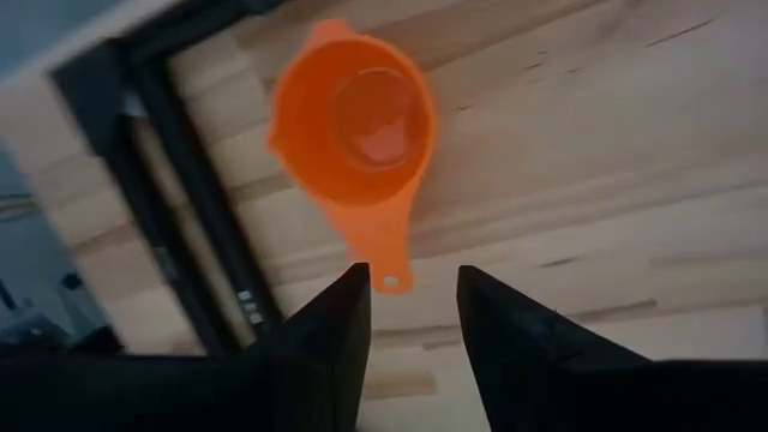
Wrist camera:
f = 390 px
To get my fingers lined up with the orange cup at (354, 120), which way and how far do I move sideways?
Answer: Left: 31 millimetres
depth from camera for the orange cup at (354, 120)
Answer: 241 millimetres
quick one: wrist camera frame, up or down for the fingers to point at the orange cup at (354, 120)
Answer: Up
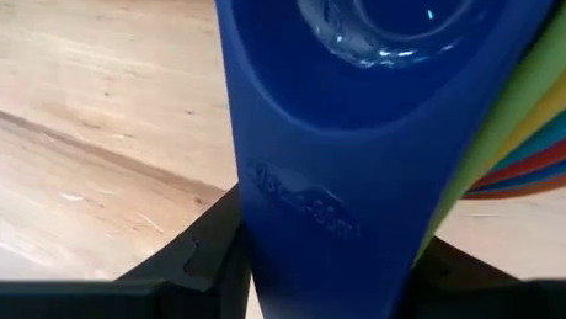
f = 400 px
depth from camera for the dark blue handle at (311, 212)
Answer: 68 millimetres
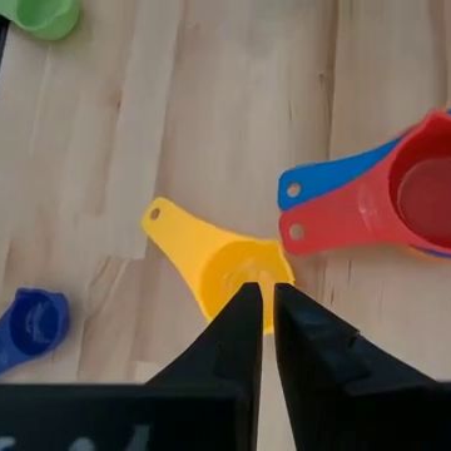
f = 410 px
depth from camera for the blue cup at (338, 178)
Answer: 239 millimetres
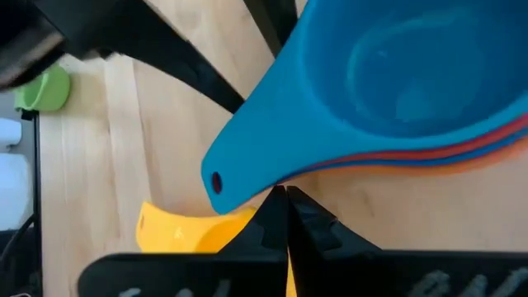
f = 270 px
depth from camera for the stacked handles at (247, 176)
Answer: 108 millimetres
